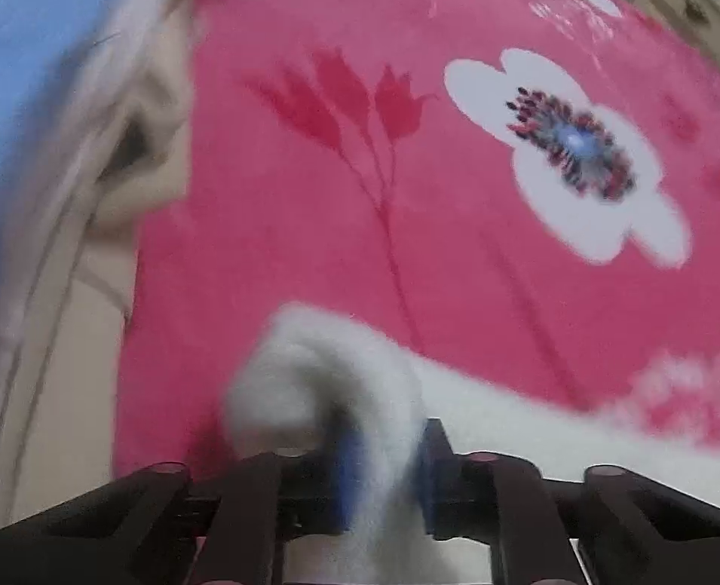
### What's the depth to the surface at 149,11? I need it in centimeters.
Estimated at 11.3 centimeters.

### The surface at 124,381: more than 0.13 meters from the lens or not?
yep

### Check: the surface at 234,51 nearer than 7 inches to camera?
nope

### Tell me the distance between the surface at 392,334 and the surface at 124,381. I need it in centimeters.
12.1 centimeters

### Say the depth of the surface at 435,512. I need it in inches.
Estimated at 3.8 inches.

